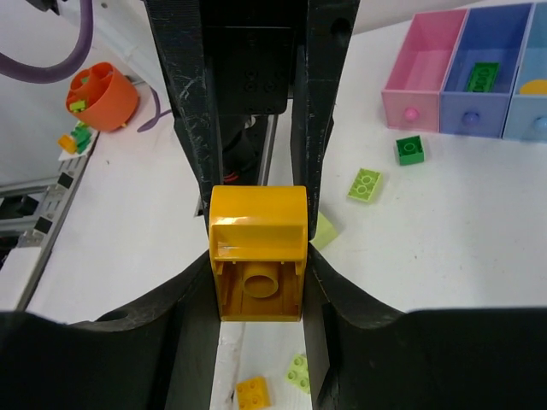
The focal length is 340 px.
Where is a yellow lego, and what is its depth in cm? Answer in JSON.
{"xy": [258, 257], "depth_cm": 11.5}
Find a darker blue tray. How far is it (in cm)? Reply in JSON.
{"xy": [503, 34], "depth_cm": 47.5}
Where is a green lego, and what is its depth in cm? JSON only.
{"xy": [481, 75], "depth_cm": 47.5}
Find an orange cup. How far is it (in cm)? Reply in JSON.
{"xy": [102, 94], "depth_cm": 74.3}
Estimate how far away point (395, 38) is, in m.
0.602
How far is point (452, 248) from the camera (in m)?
0.392
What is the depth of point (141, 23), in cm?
41.5
